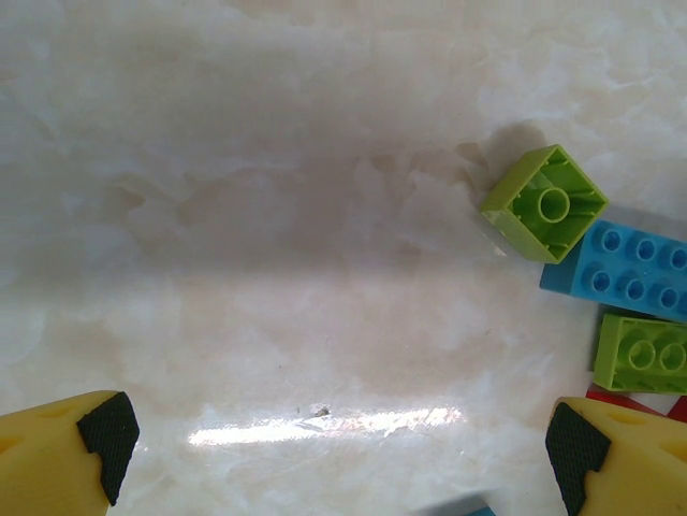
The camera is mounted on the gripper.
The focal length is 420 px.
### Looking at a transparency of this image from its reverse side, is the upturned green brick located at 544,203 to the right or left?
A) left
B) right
A

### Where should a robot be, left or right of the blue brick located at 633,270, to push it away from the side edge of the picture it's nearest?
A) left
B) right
B

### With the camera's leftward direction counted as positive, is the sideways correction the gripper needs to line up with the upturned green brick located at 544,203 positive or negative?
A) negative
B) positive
A

